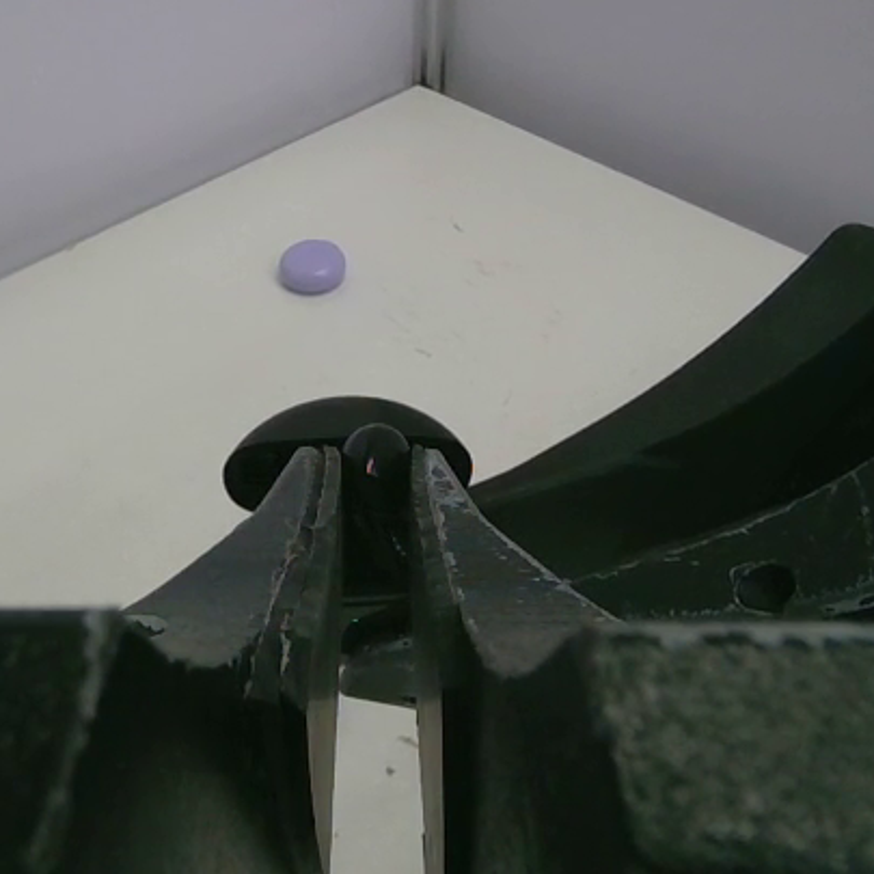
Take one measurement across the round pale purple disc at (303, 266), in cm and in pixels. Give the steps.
Physical size ≈ 4.8 cm
Edge pixels: (279, 266), (344, 266)
Apparent size = 344 − 279 = 65 px
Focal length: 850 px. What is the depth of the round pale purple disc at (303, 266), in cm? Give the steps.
Distance = focal length × physical size / apparent size = 850 × 4.8 / 65 = 62.8 cm
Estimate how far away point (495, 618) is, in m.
0.08
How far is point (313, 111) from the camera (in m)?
0.82
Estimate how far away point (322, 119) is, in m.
0.84
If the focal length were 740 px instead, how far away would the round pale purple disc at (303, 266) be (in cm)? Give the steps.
Distance = focal length × physical size / apparent size = 740 × 4.8 / 65 = 54.6 cm
